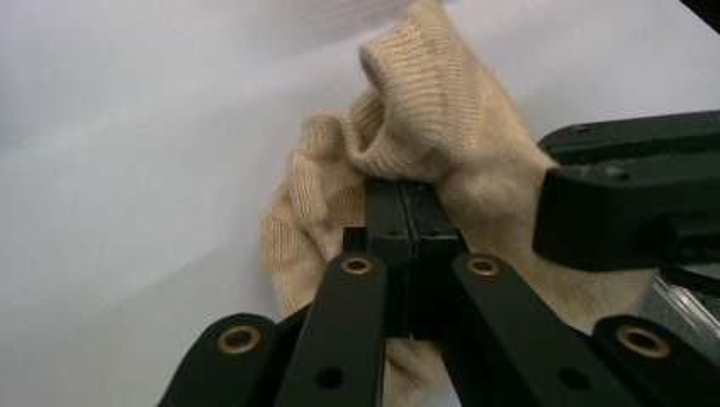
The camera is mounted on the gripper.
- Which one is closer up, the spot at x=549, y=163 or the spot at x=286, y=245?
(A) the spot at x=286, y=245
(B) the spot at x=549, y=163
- B
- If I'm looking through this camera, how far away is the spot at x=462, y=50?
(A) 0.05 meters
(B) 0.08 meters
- B
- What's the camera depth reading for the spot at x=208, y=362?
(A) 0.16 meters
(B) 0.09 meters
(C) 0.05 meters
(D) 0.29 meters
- C
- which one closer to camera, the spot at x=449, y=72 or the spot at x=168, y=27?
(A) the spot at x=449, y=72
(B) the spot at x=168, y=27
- A
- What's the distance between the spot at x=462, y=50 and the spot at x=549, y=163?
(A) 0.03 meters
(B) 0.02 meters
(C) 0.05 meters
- A
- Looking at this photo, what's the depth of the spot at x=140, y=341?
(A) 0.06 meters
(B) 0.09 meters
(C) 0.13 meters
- B
